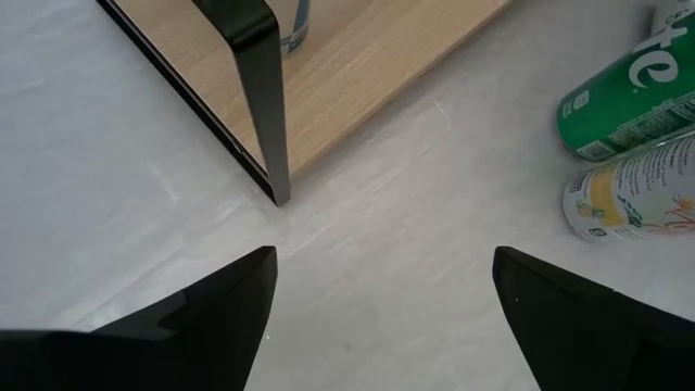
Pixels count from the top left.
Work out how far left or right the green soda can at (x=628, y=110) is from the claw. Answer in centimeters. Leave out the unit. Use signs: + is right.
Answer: 16.7
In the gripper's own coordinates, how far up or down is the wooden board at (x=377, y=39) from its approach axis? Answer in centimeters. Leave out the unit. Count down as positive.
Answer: -7.4
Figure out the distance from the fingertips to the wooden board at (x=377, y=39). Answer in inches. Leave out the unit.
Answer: 6.4
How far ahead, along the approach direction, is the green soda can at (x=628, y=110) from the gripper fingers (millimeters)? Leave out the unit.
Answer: 132
